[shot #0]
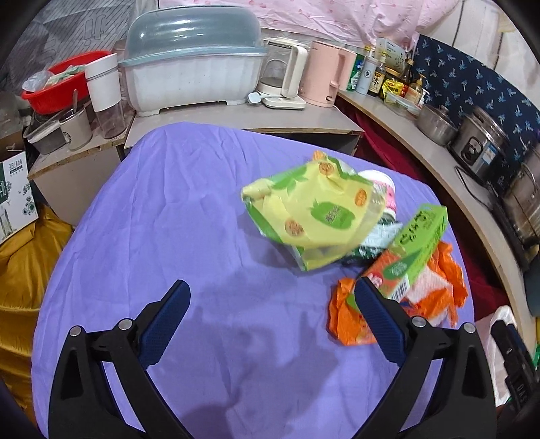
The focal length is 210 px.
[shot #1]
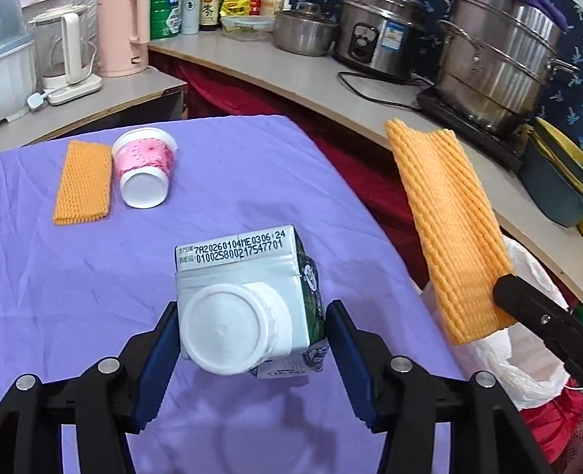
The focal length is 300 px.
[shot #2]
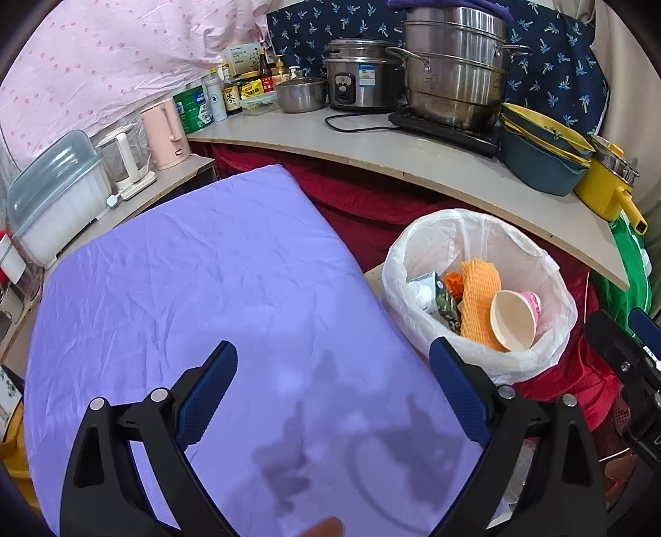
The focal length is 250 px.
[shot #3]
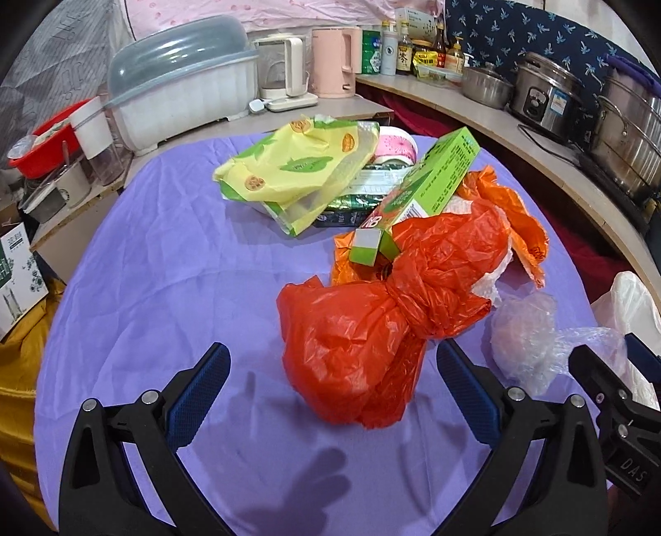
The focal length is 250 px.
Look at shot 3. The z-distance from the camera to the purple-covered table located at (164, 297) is 19 centimetres.
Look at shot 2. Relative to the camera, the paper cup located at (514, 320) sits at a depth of 24 centimetres.
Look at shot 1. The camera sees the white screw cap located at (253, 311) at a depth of 8 centimetres.
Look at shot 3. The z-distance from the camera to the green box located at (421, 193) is 18 centimetres.
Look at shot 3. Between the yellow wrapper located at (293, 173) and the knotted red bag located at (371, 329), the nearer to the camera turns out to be the knotted red bag.
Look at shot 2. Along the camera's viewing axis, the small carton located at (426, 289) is 27 centimetres out.
